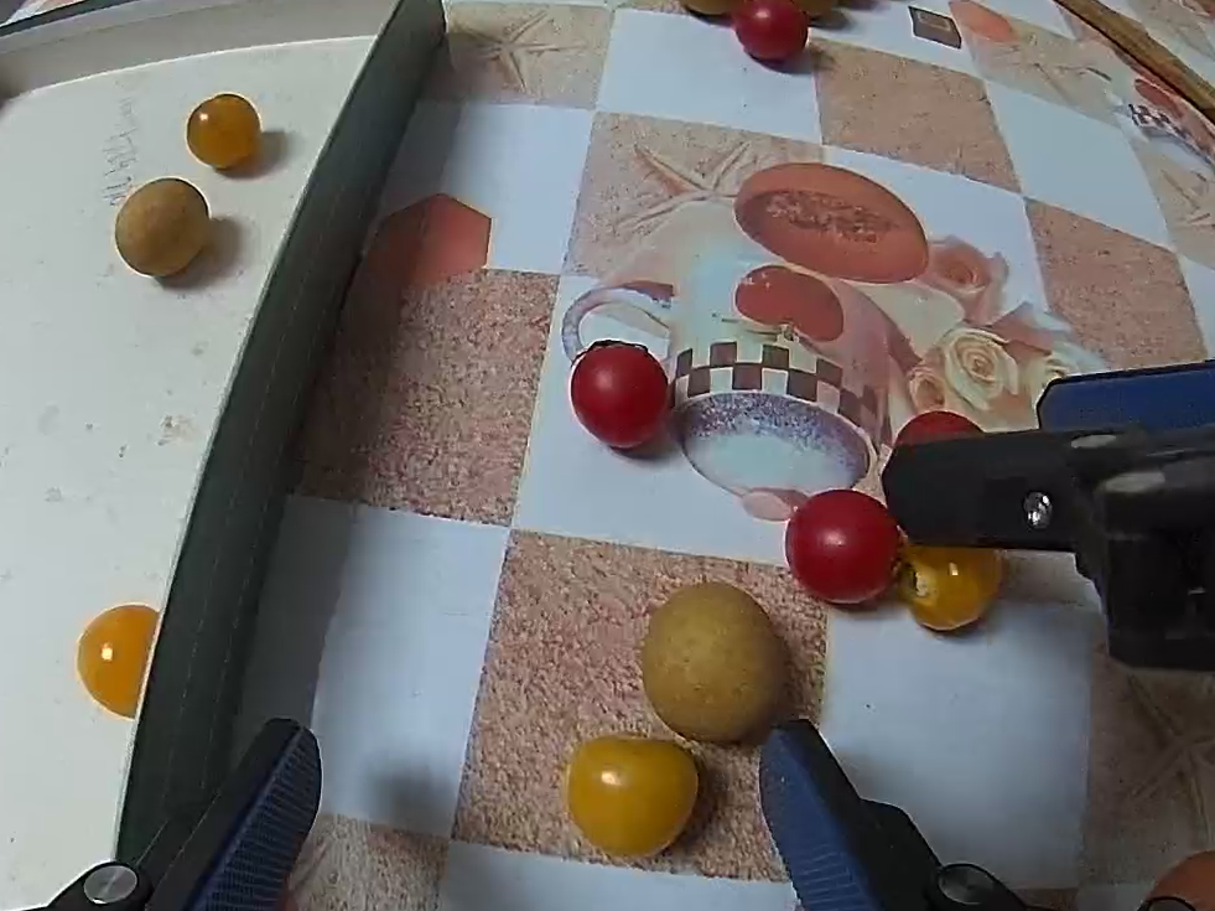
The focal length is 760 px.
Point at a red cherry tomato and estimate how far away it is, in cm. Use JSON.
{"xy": [617, 378], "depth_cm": 14.6}
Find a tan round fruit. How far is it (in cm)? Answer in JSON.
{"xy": [714, 658], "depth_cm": 12.3}
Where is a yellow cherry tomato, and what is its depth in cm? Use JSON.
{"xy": [948, 585], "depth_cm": 13.0}
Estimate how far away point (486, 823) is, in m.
0.134
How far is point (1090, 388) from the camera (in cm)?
13.3
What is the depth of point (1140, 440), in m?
0.070
